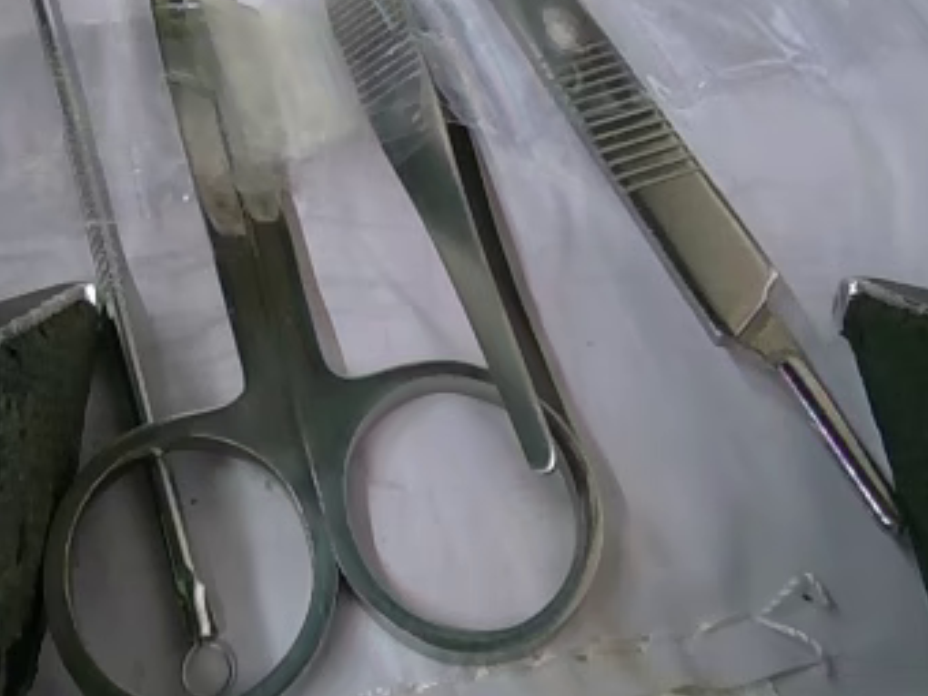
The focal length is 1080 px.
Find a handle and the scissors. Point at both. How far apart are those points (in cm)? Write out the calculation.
Handle: at (869, 479), depth ≈ 9.2 cm
Scissors: at (298, 418), depth ≈ 9.8 cm
Difference in the image plane ≈ 5.0 cm
Depth difference = 9.8 - 9.2 = 0.6 cm
Straight-line distance = sqrt(difference in the image plane^2 + depth difference^2) = sqrt(5.0^2 + 0.6^2) = 5.0 cm
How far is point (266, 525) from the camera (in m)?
0.094
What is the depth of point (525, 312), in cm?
10.5
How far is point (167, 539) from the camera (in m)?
0.093
